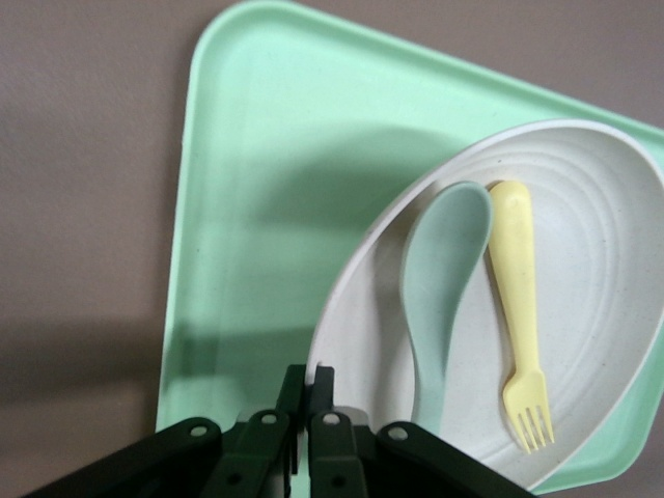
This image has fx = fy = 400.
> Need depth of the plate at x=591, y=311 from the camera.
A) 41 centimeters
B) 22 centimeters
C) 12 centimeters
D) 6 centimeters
B
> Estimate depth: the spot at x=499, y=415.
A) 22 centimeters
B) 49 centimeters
A
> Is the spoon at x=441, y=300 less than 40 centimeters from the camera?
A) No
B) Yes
B
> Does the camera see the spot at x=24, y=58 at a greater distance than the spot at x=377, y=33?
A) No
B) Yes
A
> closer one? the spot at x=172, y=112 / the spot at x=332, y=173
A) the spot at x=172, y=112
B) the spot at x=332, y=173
A
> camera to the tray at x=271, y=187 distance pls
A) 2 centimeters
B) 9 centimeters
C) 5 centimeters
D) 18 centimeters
D
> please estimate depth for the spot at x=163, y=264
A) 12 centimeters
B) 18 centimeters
B
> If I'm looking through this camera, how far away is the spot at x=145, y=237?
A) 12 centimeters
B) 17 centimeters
B
